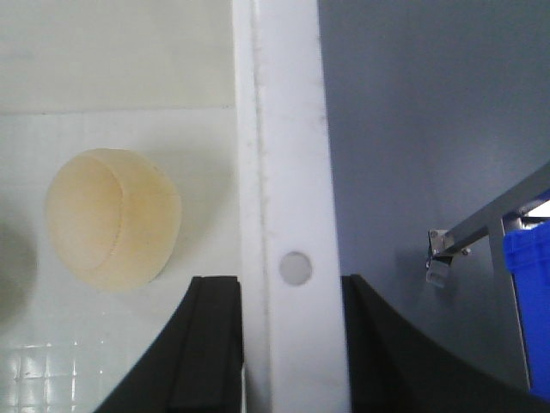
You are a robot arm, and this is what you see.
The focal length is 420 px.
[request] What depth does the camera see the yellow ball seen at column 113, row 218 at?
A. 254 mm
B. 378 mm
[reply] A
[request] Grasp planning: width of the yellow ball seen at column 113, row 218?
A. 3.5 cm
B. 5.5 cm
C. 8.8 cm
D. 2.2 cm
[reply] C
